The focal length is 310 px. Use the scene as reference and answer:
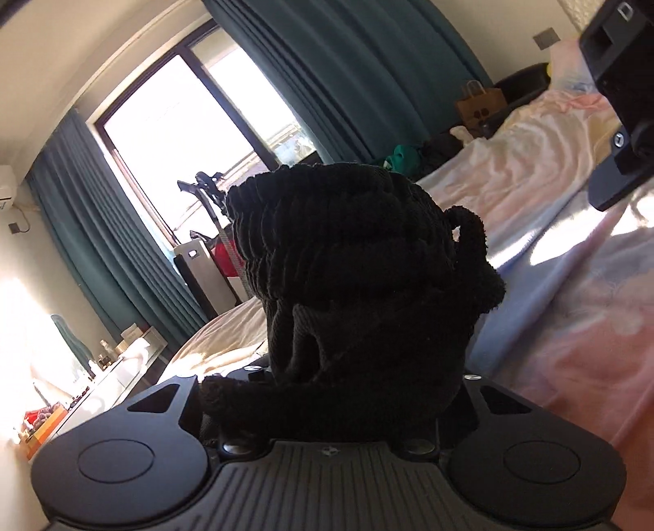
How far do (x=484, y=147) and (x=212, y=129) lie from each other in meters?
1.841

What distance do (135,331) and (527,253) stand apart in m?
2.100

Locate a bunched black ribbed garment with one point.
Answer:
(355, 286)

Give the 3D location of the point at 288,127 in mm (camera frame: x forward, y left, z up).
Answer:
(1770, 253, 987)

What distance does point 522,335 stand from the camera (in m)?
0.154

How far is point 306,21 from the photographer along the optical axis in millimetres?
1327

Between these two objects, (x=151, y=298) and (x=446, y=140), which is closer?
(x=446, y=140)

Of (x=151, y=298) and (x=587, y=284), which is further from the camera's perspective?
(x=151, y=298)

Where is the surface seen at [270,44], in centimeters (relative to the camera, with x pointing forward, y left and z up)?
(137.0, 33.4, 139.0)

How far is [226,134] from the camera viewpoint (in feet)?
5.887

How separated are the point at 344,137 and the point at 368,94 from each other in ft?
0.962

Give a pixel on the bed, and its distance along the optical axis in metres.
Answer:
(572, 286), 0.151 metres

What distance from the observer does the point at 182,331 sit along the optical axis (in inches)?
71.03

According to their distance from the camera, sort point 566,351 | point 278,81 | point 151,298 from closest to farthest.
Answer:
1. point 566,351
2. point 278,81
3. point 151,298

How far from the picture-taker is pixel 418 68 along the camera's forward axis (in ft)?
4.849

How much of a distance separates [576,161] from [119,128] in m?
2.613

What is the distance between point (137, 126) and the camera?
1.729m

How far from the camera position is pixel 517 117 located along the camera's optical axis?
1.682 feet

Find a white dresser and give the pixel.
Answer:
(102, 387)

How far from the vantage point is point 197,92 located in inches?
66.28
